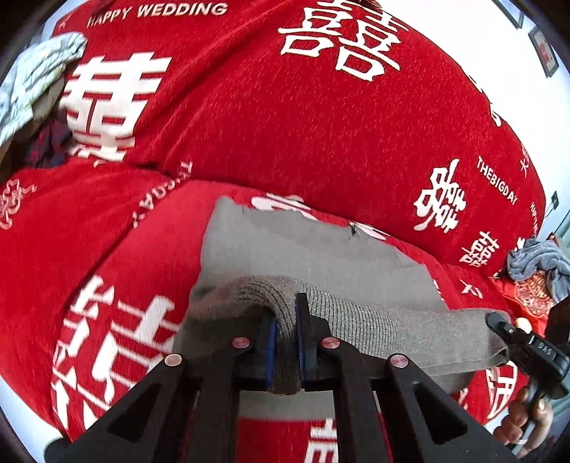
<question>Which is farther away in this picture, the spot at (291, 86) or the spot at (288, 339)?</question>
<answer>the spot at (291, 86)</answer>
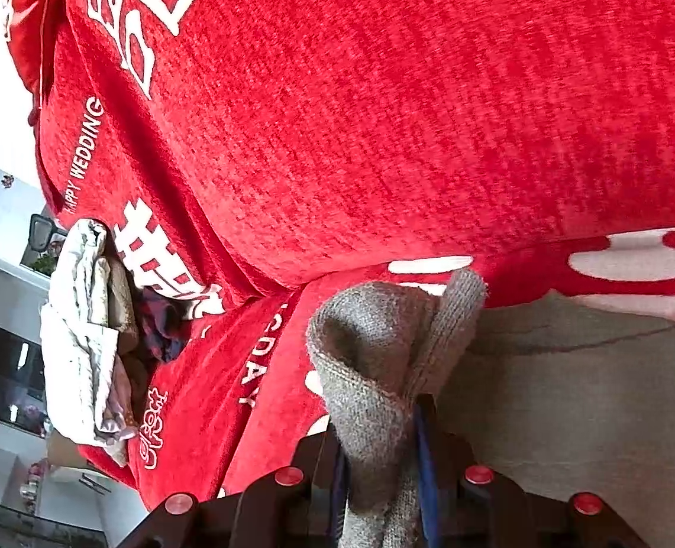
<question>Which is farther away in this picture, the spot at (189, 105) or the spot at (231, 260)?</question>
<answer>the spot at (231, 260)</answer>
